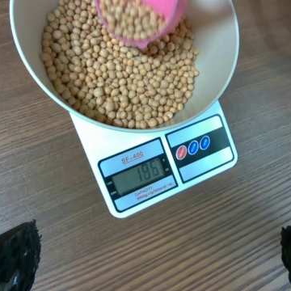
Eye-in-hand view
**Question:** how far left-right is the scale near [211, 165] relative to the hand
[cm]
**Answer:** 4.8 cm right

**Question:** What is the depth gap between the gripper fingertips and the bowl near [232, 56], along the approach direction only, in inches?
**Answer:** 6.1 in

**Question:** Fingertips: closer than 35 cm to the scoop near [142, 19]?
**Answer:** yes

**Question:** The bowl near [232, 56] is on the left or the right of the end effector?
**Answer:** right

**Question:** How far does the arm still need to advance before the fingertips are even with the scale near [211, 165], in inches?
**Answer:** 7.0 in

